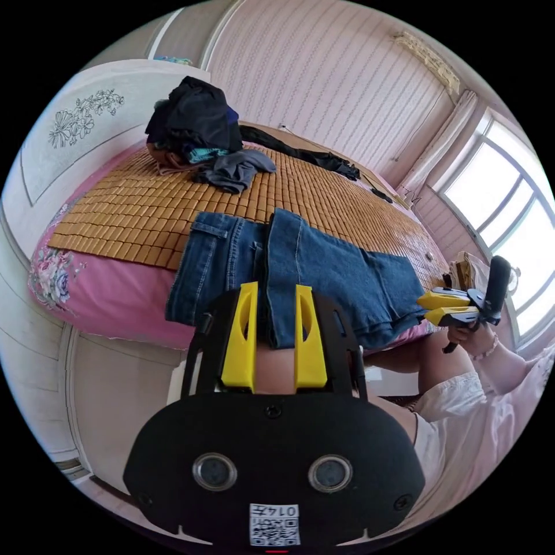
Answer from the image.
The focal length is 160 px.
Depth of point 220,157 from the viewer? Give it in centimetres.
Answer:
39.1
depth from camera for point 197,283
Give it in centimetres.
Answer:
21.1
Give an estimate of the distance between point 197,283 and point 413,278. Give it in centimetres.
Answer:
59.7
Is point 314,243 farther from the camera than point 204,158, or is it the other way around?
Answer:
point 204,158
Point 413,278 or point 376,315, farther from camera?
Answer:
point 413,278
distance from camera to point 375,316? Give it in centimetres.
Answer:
30.1
